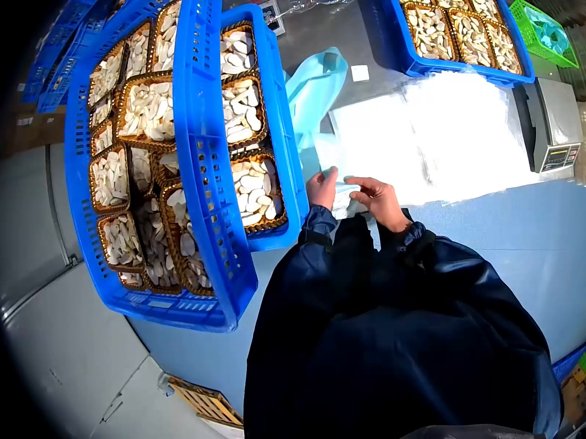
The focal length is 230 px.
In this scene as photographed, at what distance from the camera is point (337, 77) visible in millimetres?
461

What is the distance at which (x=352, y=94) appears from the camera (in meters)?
0.485

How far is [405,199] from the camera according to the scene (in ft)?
1.622

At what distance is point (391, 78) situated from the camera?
0.442 metres

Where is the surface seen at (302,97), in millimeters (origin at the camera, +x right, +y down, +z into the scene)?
(13, -303, 501)

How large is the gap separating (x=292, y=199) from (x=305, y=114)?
0.309m

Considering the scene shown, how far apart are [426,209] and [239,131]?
123.6 centimetres

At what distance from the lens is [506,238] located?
106.2 cm

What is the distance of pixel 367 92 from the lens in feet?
1.552

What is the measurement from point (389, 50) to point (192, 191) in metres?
0.560

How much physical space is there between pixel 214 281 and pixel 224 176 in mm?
142

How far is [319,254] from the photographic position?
0.379m

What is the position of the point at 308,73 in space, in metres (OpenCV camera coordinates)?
(0.025, -0.353, 0.461)

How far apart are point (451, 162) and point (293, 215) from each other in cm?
42.6

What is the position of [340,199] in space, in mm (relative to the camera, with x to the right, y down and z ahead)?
(100, -42, 469)

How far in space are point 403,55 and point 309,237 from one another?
0.511 metres

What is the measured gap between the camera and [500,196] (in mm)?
954

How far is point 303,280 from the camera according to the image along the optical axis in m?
0.338
